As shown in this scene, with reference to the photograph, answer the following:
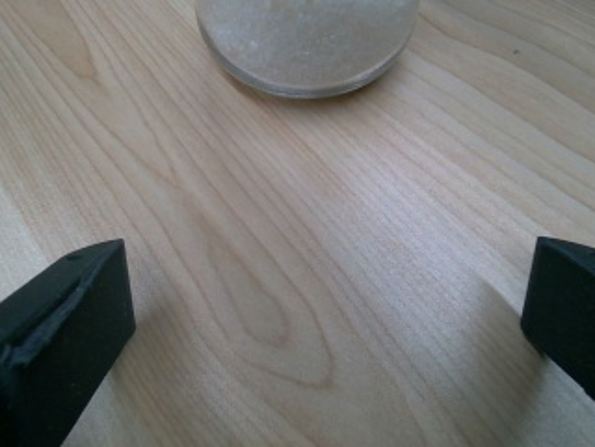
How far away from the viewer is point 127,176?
0.460 feet

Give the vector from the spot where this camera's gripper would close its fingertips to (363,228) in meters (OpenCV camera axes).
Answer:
(0.016, -0.005, 0.021)

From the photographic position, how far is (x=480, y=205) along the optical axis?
0.14 meters

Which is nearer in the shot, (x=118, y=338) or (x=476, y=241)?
(x=118, y=338)

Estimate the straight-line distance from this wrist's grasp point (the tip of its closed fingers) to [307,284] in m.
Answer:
0.02

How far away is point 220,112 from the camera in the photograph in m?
0.15

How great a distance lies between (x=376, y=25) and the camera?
147mm

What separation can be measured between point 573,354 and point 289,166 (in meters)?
0.10

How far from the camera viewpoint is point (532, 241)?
13.4 cm

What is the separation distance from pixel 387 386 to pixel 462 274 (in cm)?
4.2

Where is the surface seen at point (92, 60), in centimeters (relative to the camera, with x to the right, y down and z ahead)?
(-8.6, -6.8, 16.6)

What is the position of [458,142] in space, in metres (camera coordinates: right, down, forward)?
(0.059, -0.030, 0.150)

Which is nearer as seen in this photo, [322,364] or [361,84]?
[322,364]

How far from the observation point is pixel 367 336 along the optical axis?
11.8 centimetres

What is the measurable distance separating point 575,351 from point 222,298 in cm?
8.8

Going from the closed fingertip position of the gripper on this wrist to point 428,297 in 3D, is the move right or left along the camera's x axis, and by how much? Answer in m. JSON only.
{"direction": "right", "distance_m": 0.034}

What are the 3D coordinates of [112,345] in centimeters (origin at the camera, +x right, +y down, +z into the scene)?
(-3.9, 2.5, 8.3)

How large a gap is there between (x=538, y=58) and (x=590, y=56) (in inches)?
0.88

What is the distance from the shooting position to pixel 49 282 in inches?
2.76

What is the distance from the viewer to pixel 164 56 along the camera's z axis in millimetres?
168

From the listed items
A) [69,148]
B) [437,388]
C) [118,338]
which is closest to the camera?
[118,338]

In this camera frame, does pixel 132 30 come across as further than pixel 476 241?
Yes

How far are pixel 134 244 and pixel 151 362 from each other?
1.48 inches

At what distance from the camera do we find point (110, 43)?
171mm

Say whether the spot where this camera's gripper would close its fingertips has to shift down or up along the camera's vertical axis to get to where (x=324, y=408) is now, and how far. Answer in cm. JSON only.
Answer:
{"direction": "down", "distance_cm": 4.3}

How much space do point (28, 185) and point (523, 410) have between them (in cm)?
16.9

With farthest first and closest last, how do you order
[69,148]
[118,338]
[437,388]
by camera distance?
[69,148]
[437,388]
[118,338]
